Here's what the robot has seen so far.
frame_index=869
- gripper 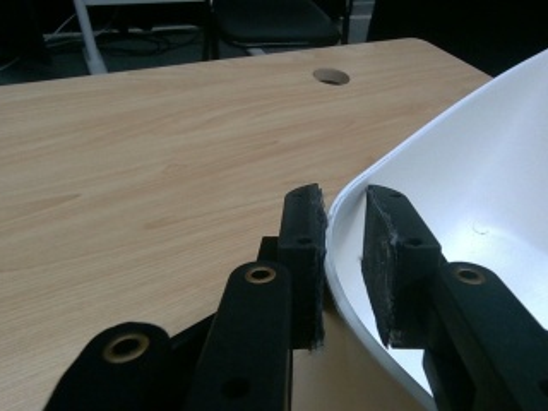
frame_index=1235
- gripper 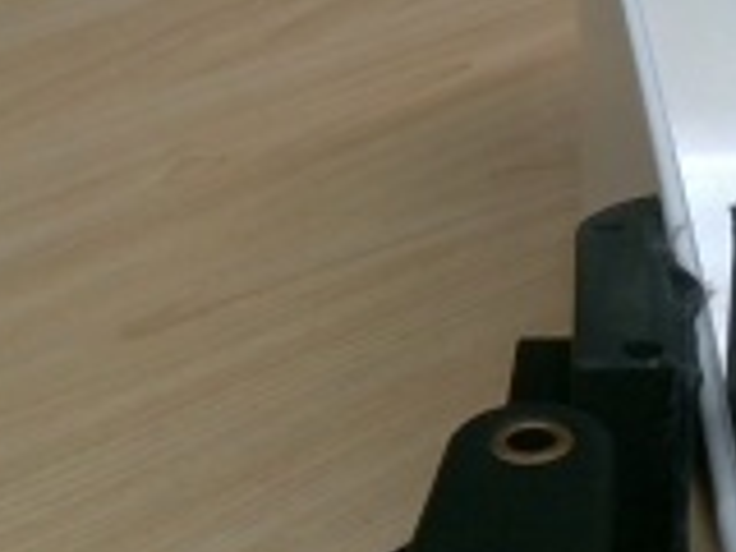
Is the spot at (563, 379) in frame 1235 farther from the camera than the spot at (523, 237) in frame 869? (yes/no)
no
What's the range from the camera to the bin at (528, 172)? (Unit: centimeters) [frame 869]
23.9 cm
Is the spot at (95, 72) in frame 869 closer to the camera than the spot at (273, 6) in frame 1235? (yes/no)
no
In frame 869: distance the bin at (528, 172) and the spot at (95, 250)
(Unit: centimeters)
29.9 cm
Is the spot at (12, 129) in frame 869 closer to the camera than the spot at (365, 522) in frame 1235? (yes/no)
no
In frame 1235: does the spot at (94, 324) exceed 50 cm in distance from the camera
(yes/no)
no
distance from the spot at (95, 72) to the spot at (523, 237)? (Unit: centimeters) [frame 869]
178.4 cm
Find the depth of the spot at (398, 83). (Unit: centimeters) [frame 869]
48.7 cm
